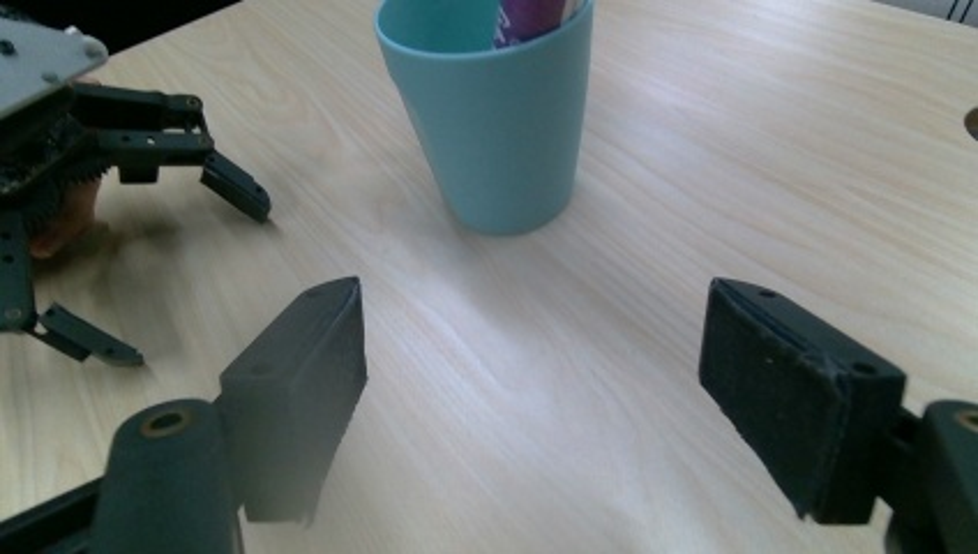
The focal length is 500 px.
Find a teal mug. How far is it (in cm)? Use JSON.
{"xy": [494, 100], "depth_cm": 18.3}
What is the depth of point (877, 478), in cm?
6.7
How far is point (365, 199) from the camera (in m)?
0.28
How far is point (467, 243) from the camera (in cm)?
25.4
